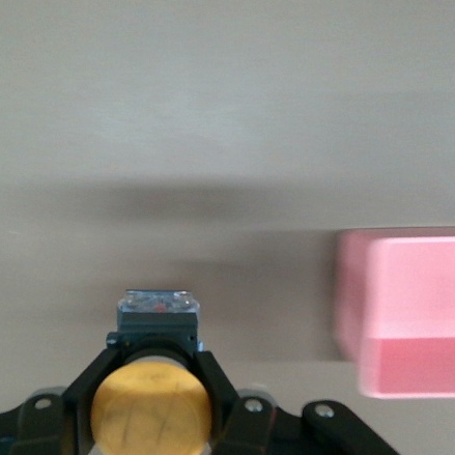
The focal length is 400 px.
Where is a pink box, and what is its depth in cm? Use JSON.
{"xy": [426, 294], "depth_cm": 32.4}
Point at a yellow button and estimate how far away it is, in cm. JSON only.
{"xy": [152, 406], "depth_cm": 12.2}
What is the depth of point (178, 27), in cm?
28.9
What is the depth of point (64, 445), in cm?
9.3
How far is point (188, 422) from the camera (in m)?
0.12
